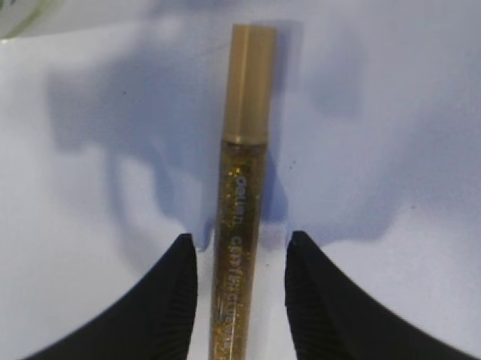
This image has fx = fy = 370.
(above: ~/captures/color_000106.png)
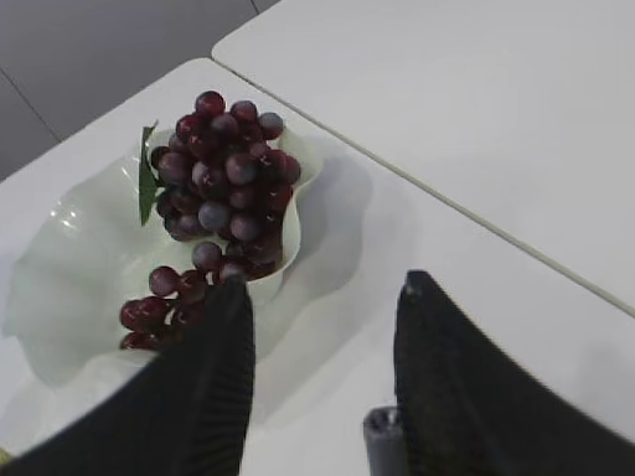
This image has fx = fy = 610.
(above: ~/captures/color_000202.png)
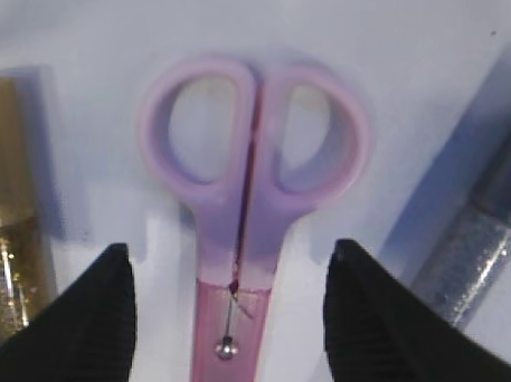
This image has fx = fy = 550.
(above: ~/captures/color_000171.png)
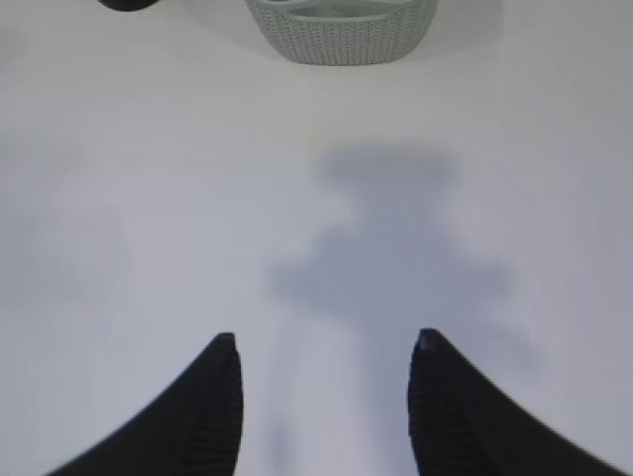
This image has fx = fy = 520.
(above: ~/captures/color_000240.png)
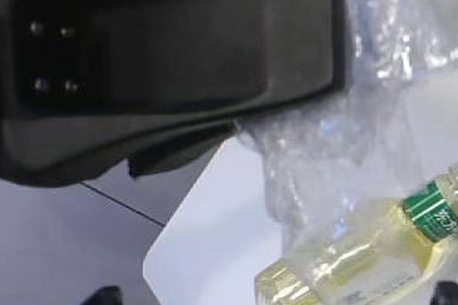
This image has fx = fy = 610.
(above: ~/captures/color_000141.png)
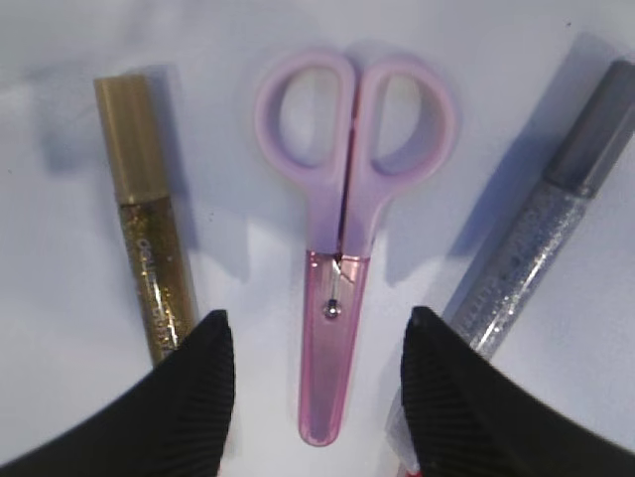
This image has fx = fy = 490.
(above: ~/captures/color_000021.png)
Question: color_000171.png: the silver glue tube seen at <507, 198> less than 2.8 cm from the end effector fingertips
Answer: nope

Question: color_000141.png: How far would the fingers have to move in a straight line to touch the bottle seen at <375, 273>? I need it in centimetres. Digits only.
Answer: 33.9

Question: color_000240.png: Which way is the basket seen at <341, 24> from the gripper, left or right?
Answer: right

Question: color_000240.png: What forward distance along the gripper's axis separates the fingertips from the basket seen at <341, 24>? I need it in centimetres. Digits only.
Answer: 30.6

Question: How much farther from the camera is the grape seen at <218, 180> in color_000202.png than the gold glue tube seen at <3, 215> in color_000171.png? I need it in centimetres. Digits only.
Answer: 23.0

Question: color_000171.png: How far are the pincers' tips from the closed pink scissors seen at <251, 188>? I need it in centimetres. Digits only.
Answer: 1.9

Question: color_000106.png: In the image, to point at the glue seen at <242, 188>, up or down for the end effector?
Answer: up

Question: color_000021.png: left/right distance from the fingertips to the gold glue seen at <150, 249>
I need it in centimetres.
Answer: left by 4.5

